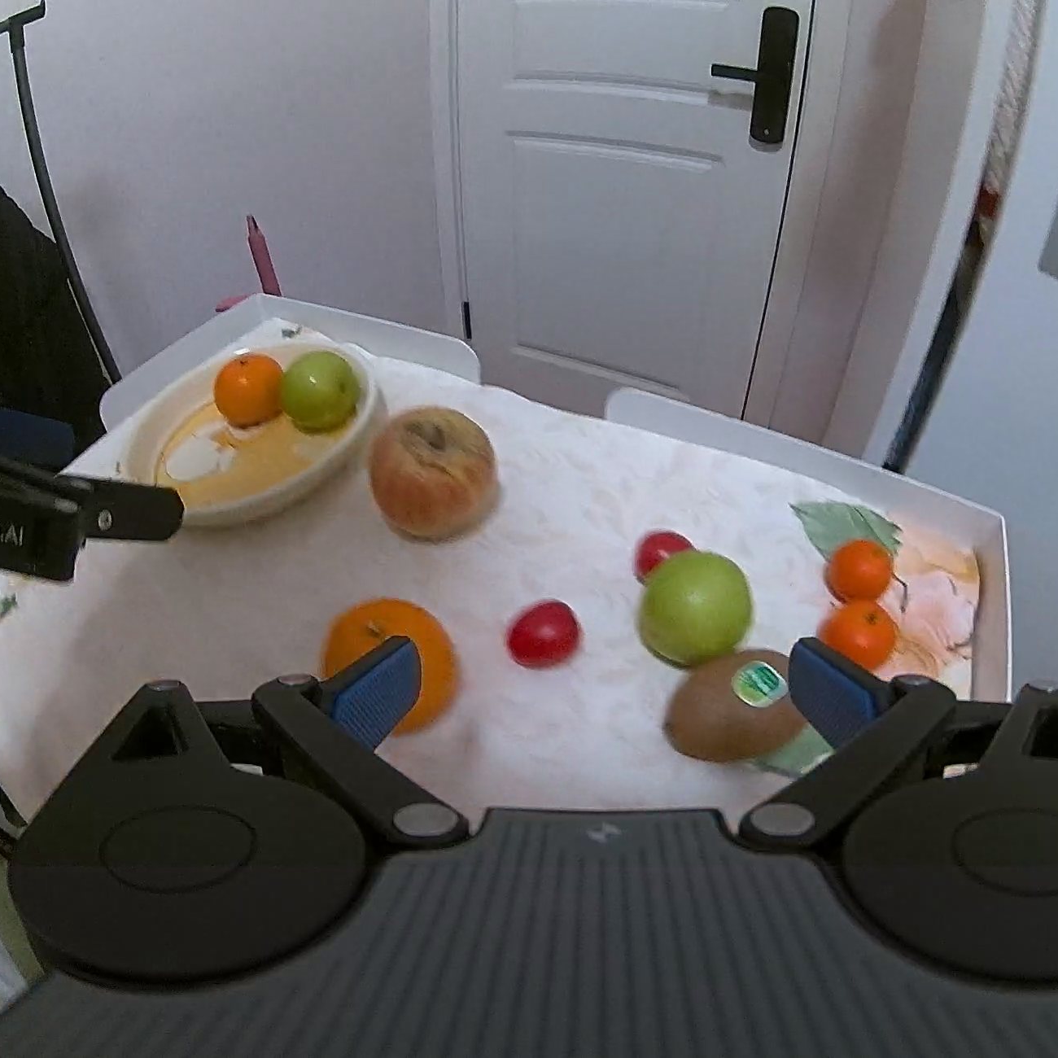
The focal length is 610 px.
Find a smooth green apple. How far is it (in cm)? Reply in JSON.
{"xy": [697, 607], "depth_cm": 26.6}
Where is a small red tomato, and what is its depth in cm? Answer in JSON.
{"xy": [544, 633], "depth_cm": 27.3}
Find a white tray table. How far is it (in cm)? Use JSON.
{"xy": [994, 570], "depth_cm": 30.4}
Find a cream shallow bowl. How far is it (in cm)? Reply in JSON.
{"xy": [196, 516], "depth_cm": 30.0}
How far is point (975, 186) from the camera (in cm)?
27.3
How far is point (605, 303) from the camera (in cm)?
135.5
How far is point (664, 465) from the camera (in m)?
0.39
